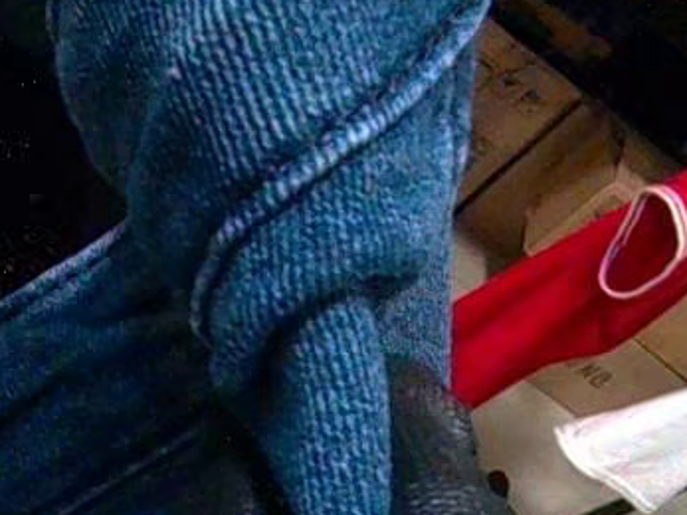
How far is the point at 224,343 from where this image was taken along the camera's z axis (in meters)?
0.069

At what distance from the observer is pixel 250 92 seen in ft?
0.220

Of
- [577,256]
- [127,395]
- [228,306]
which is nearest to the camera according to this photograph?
[228,306]

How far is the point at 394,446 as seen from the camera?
0.217ft

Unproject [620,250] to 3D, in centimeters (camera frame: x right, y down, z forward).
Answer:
(26.9, -0.5, 82.1)

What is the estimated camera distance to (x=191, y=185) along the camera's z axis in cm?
6.9

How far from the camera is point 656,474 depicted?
0.825 meters

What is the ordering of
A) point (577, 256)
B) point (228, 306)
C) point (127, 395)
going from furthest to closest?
1. point (577, 256)
2. point (127, 395)
3. point (228, 306)

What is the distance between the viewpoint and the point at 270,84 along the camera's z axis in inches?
2.64

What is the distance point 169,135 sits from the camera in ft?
0.228

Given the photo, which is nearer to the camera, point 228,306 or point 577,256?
point 228,306

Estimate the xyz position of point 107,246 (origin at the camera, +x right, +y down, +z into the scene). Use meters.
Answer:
(-0.029, -0.001, 0.097)

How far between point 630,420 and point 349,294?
0.833 m

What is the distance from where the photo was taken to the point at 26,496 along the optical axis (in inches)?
4.41

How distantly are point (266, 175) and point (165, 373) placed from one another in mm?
48

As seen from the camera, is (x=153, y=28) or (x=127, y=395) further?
(x=127, y=395)

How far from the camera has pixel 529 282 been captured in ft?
2.865

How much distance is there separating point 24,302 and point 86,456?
2.5cm

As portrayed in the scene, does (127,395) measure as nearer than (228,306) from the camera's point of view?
No

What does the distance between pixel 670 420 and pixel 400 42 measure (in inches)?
32.44

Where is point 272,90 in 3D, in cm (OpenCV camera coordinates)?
(-0.6, -1.4, 6.7)
